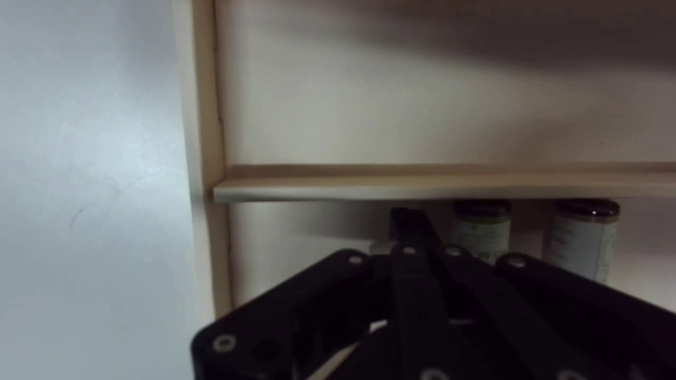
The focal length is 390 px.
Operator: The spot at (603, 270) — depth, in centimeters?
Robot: 16.7 centimeters
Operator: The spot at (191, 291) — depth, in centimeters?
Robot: 18.6 centimeters
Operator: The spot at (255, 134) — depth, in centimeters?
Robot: 16.5 centimeters
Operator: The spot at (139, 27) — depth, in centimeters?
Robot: 15.4 centimeters
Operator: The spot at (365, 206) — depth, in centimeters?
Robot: 17.8 centimeters
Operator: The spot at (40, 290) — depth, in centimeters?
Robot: 18.1 centimeters
